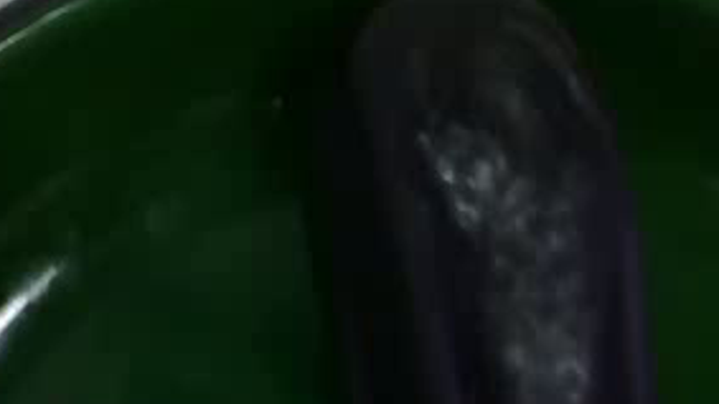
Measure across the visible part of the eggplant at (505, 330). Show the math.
True size ≈ 3.9 cm
Opposite edges: (348, 350), (643, 314)
Apparent size = √((643 - 348)² + (350 - 314)²) = 297 px
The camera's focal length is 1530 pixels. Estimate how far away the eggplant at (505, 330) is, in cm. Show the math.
Distance from the camera = focal length × true size / apparent size = 1530 × 3.9 / 297 = 20.1 cm
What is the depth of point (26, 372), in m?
0.227
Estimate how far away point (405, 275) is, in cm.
19.6
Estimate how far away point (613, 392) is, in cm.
19.3
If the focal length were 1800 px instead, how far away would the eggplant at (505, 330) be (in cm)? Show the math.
Distance from the camera = focal length × true size / apparent size = 1800 × 3.9 / 297 = 23.6 cm
